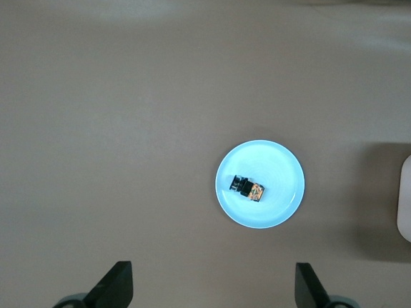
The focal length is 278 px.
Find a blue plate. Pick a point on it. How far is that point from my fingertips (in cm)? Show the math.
Where the fingertips would meet: pixel (213, 278), depth ≈ 16.4 cm
Blue plate: pixel (278, 171), depth ≈ 59.1 cm
Forward = object depth - fingertip depth = 59.1 - 16.4 = 42.7 cm
Right of the fingertips ≈ 11.3 cm
Down from the fingertips ≈ -6.7 cm
Distance = √(forward² + right² + down²) = √(42.7² + 11.3² + (-6.7)²) = 44.7 cm
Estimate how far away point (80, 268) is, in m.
0.612
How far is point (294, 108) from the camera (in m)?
0.588
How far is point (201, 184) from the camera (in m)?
0.599
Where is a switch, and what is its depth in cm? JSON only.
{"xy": [248, 187], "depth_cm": 56.6}
